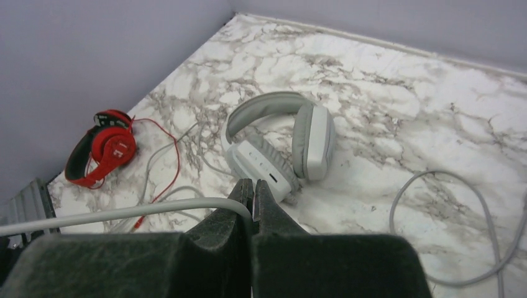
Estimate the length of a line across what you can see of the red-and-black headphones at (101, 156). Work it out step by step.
True size ≈ 18.2 cm
Endpoints: (83, 186), (127, 115)
Size in the image = √((127 - 83)² + (186 - 115)²) = 84 px
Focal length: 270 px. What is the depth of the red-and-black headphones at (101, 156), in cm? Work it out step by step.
Distance = focal length × true size / size in the image = 270 × 18.2 / 84 = 58.5 cm
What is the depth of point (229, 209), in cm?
9.7
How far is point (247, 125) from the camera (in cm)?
53.6
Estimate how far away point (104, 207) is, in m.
0.557
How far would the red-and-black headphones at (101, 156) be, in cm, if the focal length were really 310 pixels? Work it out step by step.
Distance = focal length × true size / size in the image = 310 × 18.2 / 84 = 67.2 cm
